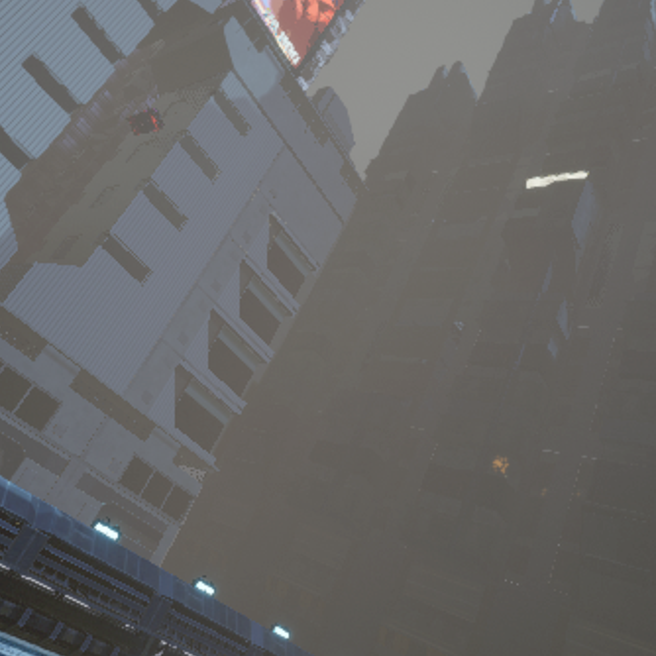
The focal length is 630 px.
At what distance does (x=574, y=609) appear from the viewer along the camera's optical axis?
1688 inches

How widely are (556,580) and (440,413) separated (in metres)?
17.2

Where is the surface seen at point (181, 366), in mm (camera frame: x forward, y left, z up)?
(54583, 12994, -3292)

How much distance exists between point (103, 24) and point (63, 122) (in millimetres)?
8915

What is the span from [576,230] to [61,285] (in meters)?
43.3

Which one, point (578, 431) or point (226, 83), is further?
point (226, 83)

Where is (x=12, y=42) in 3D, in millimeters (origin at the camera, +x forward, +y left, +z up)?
(42220, 22260, 20172)

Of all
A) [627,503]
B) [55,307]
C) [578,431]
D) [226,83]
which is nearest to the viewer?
[627,503]

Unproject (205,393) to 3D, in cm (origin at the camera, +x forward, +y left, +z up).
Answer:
(5719, 1141, -595)

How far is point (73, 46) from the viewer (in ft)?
150

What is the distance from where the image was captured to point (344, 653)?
49086 mm

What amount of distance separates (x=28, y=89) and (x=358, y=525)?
1680 inches

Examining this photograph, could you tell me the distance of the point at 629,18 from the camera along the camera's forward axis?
7259cm

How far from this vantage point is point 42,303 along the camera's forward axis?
4458 centimetres

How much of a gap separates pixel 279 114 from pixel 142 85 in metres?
24.6

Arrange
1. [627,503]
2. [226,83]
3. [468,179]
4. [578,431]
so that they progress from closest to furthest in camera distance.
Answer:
[627,503] < [578,431] < [226,83] < [468,179]

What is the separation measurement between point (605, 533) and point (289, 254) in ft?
124

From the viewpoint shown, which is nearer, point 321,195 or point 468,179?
point 321,195

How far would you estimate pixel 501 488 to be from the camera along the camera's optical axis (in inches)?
1864

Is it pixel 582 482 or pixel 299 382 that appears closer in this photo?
pixel 582 482

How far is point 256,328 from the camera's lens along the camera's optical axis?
61730 mm

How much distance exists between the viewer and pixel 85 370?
1851 inches

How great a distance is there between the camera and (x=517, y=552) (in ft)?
155
